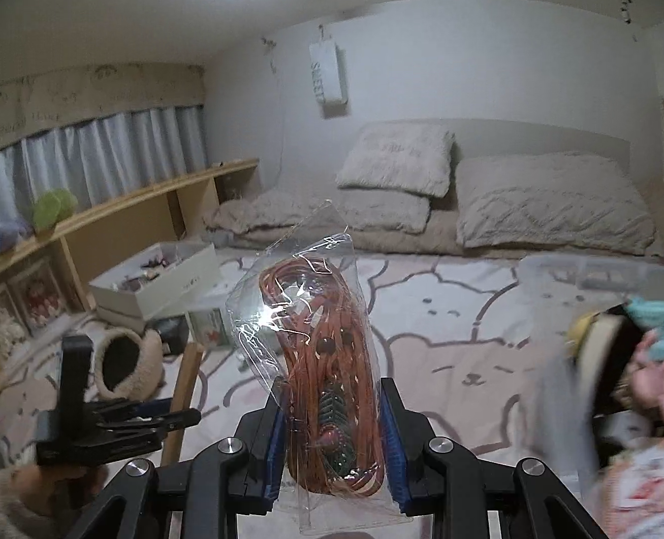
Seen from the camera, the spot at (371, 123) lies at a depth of 1.21 meters.
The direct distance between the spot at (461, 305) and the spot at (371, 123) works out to 0.93 meters.
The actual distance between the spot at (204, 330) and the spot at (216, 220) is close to 0.72 meters.
